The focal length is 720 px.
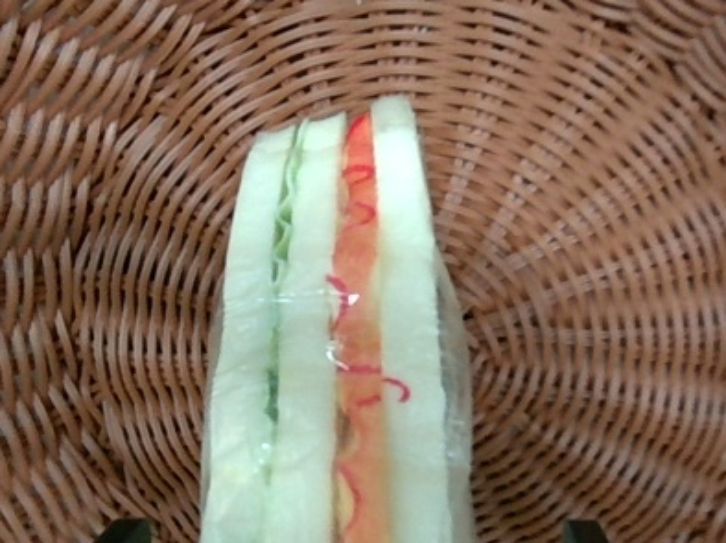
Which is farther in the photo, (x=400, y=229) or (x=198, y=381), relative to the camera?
(x=198, y=381)

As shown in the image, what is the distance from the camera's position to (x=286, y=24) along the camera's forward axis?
216 millimetres

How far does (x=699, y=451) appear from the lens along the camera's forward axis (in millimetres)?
214

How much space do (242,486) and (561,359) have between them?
0.121m

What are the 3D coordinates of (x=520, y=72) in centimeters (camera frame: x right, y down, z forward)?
(4.7, -5.9, 21.2)

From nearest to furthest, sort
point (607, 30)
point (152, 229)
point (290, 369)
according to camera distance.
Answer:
point (290, 369)
point (607, 30)
point (152, 229)

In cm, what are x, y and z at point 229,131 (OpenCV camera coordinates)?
(-4.1, -4.3, 22.4)

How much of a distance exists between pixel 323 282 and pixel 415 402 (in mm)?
31

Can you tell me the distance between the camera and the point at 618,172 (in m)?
0.208

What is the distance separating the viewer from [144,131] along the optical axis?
8.90 inches

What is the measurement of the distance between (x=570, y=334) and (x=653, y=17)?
94mm

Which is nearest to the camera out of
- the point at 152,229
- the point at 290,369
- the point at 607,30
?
the point at 290,369

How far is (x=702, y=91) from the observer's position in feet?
0.651

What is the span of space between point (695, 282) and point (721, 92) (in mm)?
55

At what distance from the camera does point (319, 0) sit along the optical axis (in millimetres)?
214

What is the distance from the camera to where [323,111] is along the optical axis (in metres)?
0.220

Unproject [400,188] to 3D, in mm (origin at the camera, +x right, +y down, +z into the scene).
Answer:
(8, -18, 155)

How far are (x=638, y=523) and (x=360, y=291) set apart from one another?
141 millimetres

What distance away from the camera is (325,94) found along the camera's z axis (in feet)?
0.720

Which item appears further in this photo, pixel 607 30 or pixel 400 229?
pixel 607 30

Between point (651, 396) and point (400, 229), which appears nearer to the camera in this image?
point (400, 229)

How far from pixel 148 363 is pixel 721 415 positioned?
0.599 feet

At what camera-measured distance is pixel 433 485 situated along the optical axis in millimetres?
130
